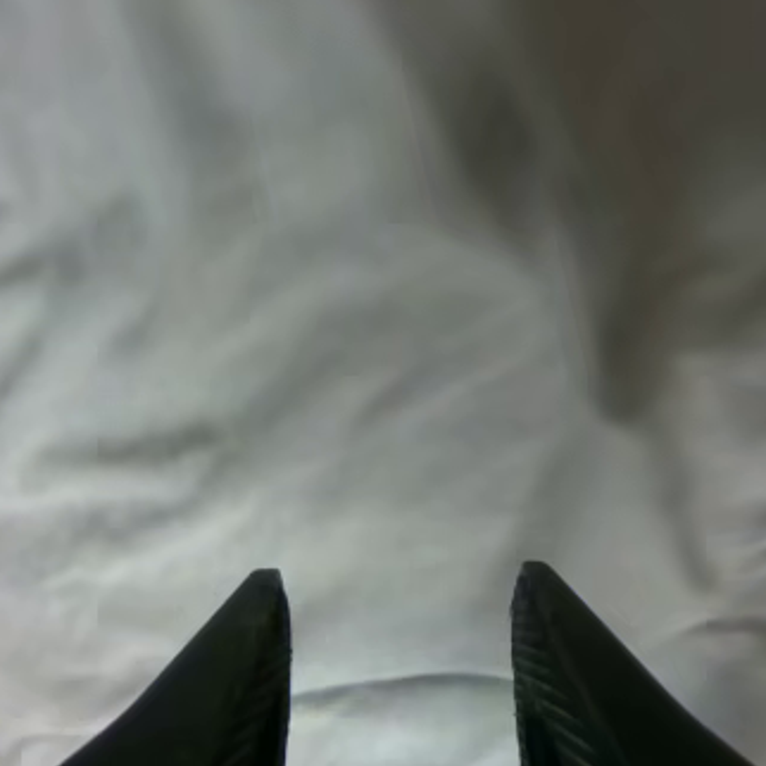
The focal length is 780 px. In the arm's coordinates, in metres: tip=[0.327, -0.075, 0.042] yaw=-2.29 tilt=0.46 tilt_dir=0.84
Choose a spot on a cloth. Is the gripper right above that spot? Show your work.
Cloth: pixel (379, 255)
Spot straight below the gripper: (530, 426)
Offset right in the picture ~ -0.030 m
Offset up in the picture ~ 0.028 m
Picture right, in the arm's axes = (cos(yaw), sin(yaw)) = (cos(-2.29), sin(-2.29)) = (-0.659, -0.752)
Picture up, in the arm's axes = (-sin(yaw), cos(yaw)) = (0.752, -0.659)
Move = offset right * picture right + offset up * picture up = -0.030 * (-0.659, -0.752) + 0.028 * (0.752, -0.659) = (0.041, 0.004) m
Goal = tip + move = (0.327, -0.075) + (0.041, 0.004) = (0.368, -0.071) m
Length of the move = sqrt(0.041**2 + 0.004**2) = 0.041 m
Lined up (within 0.02 m)? 0.041 >= 0.02, so no
